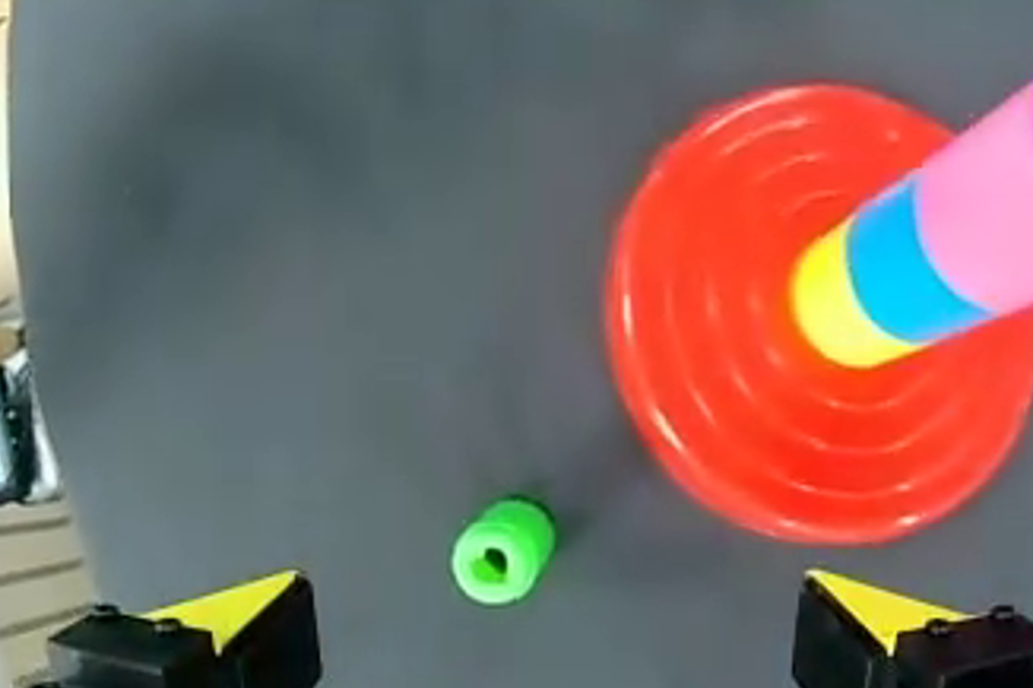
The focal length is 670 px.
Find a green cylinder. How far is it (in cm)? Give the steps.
Position in the image: (508, 550)
Endpoints: (472, 519), (537, 584)
Span in pixels = √((537 - 472)² + (584 - 519)²) = 92 px
Real span ≈ 2.6 cm
Distance from the camera = focal length × real span / span in pixels = 670 × 2.6 / 92 = 18.9 cm
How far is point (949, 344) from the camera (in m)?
0.21
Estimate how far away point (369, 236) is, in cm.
25.0
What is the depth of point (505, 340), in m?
0.24
